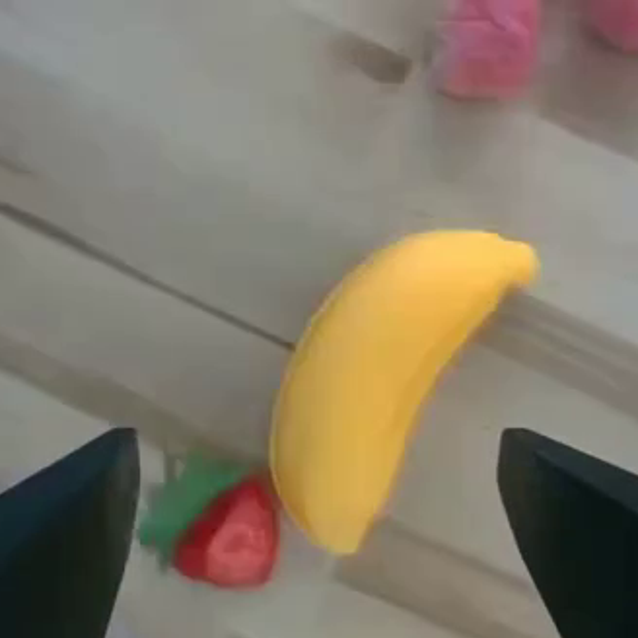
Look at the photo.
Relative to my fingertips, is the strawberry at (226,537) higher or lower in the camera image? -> Lower
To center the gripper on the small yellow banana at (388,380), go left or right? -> Right
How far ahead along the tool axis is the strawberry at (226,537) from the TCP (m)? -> 0.042 meters
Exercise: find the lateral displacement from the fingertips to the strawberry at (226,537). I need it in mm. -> 24 millimeters left
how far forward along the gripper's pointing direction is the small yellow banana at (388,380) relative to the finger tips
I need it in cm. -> 4.4 centimeters
